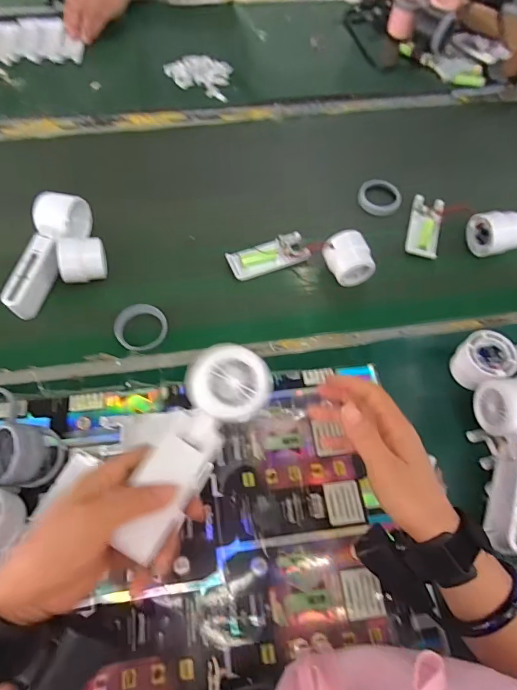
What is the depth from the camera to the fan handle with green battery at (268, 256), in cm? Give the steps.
Edge pixels: (231, 271), (306, 246)
Real span parallel to the image plane ≈ 10.5 cm
Apparent span = sqrt((306 - 231)^2 + (271 - 246)^2) = 79 px
Focal length ≈ 420 px
Depth = focal length * real span / apparent span = 420 * 10.5 / 79 = 55.8 cm
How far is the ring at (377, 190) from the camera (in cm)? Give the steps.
Edge pixels: (357, 197), (402, 197)
Real span parallel to the image plane ≈ 6.7 cm
Apparent span = 402 - 357 = 45 px
Depth = focal length * real span / apparent span = 420 * 6.7 / 45 = 62.5 cm
